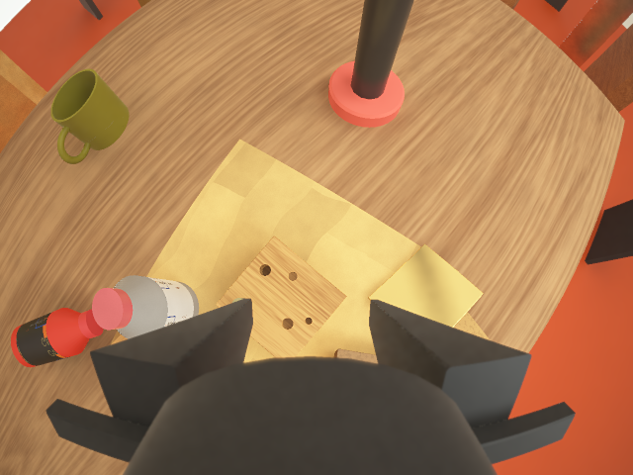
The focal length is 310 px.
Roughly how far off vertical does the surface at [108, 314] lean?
90°
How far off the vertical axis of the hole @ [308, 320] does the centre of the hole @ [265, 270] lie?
2 inches
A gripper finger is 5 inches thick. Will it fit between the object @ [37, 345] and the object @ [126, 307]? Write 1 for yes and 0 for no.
0
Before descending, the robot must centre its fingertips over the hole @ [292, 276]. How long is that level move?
1 inch
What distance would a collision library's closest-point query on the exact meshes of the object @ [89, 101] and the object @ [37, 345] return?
7 inches
